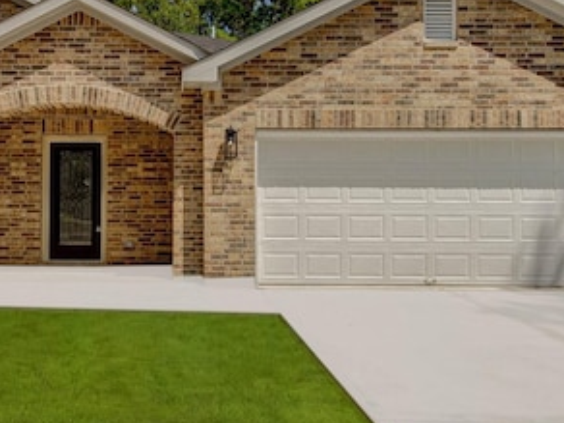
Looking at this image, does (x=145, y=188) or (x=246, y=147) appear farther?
(x=145, y=188)

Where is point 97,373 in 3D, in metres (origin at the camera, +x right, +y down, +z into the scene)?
(-1.67, 1.47, 6.13)

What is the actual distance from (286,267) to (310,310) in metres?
2.14

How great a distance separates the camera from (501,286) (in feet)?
40.0

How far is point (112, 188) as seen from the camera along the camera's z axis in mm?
13666

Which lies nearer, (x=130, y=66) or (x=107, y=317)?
(x=107, y=317)

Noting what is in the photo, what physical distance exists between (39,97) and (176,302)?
4444 mm

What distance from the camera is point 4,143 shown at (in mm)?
13276

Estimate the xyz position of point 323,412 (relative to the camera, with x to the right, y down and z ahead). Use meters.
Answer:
(0.29, 1.51, 5.35)

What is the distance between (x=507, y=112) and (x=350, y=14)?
117 inches

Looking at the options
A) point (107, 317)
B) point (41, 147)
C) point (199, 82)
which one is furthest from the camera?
point (41, 147)

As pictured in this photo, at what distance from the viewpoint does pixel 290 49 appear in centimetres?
1159

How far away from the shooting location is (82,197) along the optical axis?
13751mm

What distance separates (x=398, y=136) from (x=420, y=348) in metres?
5.14

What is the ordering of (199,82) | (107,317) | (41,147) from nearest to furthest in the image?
(107,317) < (199,82) < (41,147)

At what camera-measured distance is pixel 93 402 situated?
5.30m

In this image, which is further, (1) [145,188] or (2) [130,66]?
(1) [145,188]

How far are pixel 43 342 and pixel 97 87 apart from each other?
5.56m

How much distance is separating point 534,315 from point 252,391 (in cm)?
526

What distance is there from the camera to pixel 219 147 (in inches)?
450

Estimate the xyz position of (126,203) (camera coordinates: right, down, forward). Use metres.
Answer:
(-3.13, -0.16, 13.75)

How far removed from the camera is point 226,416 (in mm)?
5159

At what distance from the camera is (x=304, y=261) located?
11.7 meters
